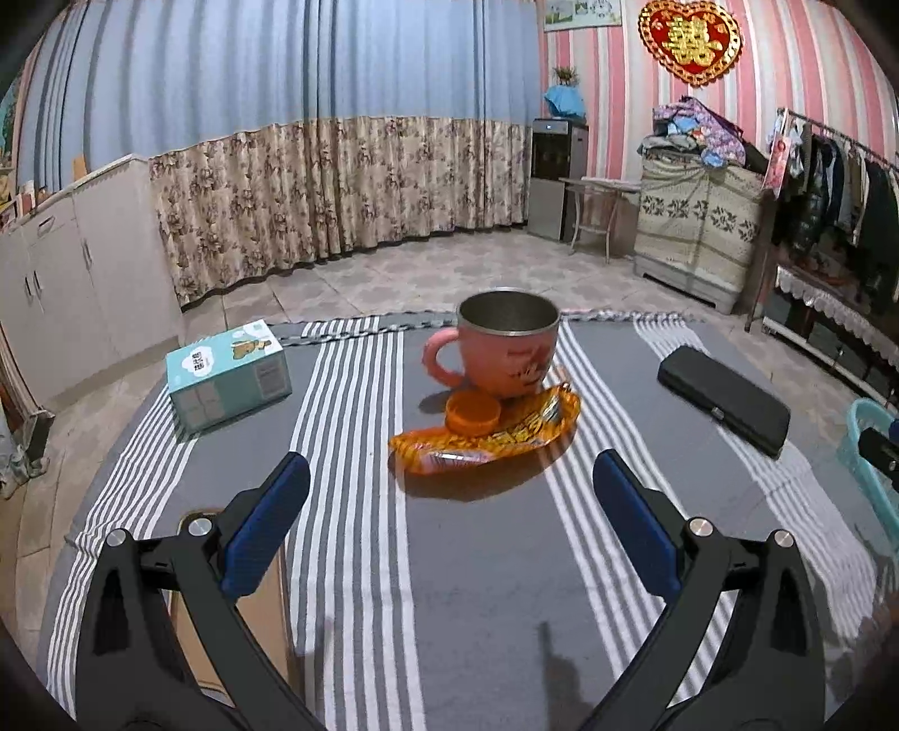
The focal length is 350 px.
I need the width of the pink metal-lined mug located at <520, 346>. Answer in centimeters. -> 8.3 cm
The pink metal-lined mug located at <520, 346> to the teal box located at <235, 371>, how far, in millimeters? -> 218 mm
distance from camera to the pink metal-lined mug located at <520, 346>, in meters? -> 0.230 m
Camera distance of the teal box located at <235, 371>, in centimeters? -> 23.9 cm
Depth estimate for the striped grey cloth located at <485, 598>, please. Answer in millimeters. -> 144 mm
